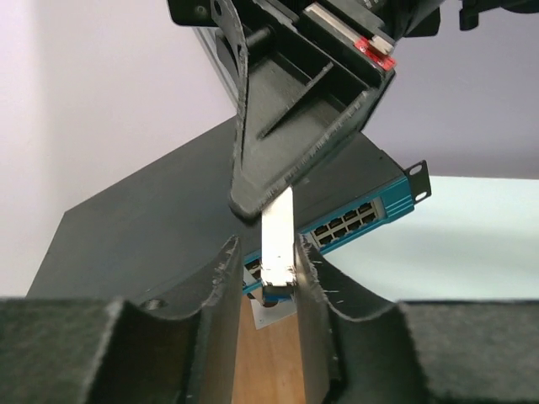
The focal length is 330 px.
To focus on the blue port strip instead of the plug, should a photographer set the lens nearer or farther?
farther
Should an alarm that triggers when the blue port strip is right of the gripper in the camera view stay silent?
no
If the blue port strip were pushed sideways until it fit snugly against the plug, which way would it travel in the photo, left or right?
left
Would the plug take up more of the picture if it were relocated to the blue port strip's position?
no
